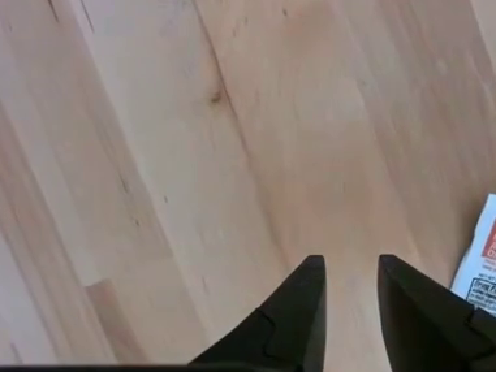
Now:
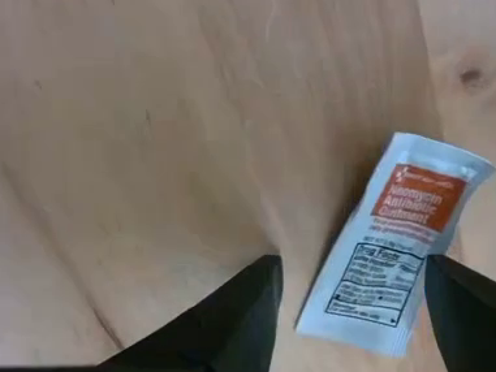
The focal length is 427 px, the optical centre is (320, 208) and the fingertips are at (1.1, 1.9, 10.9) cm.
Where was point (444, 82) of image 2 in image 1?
out of view
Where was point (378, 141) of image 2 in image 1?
[483, 199]
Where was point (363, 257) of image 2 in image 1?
[479, 290]
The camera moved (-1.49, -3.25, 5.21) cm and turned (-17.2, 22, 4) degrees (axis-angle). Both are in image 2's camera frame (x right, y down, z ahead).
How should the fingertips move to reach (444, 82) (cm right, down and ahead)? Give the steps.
Match in image 1: out of view, so can't triangulate
Estimated depth: about 9.3 cm
Right of the camera = (x - centre x) * depth / focal length = (444 - 320) * 9.3 / 427 = 2.7 cm
Down from the camera = (y - centre y) * depth / focal length = (82 - 208) * 9.3 / 427 = -2.7 cm
Offset = (right, down, depth) - fingertips = (2.7, -2.7, 9.3) - (1.1, 1.9, 10.9) = (1.6, -4.6, -1.6) cm
If I closed now, would that point be between the fingertips? no
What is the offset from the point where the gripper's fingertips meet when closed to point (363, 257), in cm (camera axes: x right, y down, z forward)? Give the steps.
Match in image 1: (479, 290)
Lens distortion: small
With the camera's turn undone = (479, 290) rotated by (17.2, -22, -4) degrees = (307, 153)
Disparity in y = 153 - 257 = -104 px
Pixels from centre = 153 - 208 = -55 px
Depth = (focal length * move down - pixels from centre * move ahead) / disparity = (427 * (-3.25) - (-55) * 5.21) / (-104) = (-1387.75 - (-286.55)) / (-104) = -1101.2 / (-104) = 10.6 cm
Right of the camera = (x - centre x) * depth / focal length = (363 - 320) * 10.6 / 427 = 1.1 cm
Down from the camera = (y - centre y) * depth / focal length = (257 - 208) * 10.6 / 427 = 1.2 cm
Offset = (right, down, depth) - fingertips = (1.1, 1.2, 10.6) - (1.1, 1.9, 10.9) = (0.0, -0.7, -0.3) cm
If I closed now, would that point be between the fingertips? yes
